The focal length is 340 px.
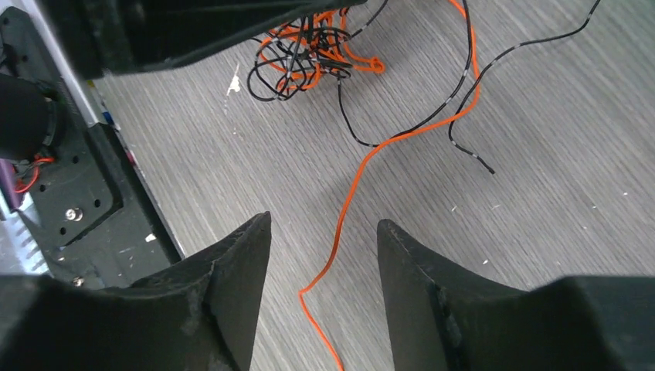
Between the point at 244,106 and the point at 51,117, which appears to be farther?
the point at 51,117

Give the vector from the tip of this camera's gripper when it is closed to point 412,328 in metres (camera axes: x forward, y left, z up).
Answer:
(-0.061, -0.025, -0.021)

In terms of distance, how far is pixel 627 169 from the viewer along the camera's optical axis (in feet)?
0.568

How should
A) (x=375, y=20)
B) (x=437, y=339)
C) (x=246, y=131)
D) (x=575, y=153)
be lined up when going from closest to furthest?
(x=437, y=339), (x=575, y=153), (x=375, y=20), (x=246, y=131)

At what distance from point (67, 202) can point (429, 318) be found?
0.955 ft

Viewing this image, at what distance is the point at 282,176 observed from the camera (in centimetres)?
22.2

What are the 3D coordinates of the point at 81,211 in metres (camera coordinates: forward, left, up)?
(0.253, 0.190, -0.019)

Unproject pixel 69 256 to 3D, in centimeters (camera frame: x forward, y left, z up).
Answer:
(26.2, 20.6, -5.6)

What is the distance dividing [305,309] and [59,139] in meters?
0.230

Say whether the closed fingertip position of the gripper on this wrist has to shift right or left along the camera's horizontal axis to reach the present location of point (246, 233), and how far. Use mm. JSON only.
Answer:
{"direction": "left", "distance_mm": 26}

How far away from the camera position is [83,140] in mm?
253

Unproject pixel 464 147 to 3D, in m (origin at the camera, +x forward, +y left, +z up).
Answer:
(0.194, -0.079, 0.023)

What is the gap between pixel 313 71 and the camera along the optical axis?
21.1cm

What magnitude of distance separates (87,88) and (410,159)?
25.9 cm

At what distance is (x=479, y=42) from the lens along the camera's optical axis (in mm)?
193

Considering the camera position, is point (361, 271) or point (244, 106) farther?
point (244, 106)

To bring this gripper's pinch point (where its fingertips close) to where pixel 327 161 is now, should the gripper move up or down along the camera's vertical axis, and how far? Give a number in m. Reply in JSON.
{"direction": "up", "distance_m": 0.033}

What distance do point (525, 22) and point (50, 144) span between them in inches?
13.31

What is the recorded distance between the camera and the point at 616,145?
174 millimetres

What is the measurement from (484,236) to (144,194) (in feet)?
0.780

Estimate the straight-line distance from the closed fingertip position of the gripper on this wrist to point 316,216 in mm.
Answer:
67

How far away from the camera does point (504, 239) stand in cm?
18.8

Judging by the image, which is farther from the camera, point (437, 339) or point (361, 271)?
point (361, 271)

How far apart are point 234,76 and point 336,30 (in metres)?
0.078

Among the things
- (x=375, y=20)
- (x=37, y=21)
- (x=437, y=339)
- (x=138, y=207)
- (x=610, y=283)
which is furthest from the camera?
(x=37, y=21)

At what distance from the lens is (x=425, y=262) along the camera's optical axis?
93 millimetres

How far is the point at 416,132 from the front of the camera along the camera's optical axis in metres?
0.201
